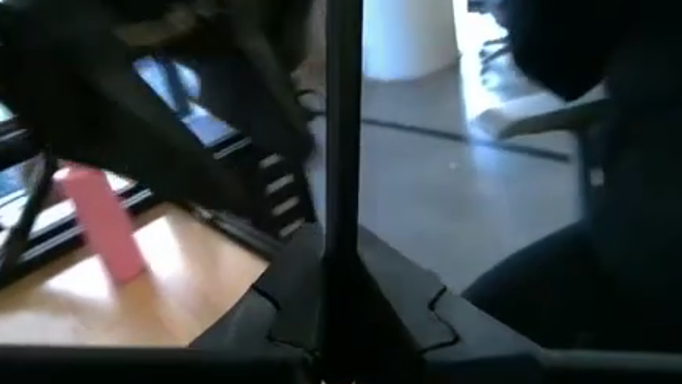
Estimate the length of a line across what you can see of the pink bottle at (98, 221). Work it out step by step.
True span ≈ 5.0 cm
Opposite edges: (81, 230), (125, 208)
Span in pixels = √((125 − 81)² + (230 − 208)²) = 49 px
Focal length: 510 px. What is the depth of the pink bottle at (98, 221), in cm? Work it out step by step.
Distance from the camera = focal length × true span ÷ span in pixels = 510 × 5.0 ÷ 49 = 52.0 cm
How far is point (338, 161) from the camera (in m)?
0.086
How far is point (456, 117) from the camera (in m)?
2.764
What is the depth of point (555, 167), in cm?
207.4
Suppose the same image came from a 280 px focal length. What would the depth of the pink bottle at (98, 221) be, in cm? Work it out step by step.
Distance from the camera = focal length × true span ÷ span in pixels = 280 × 5.0 ÷ 49 = 28.6 cm
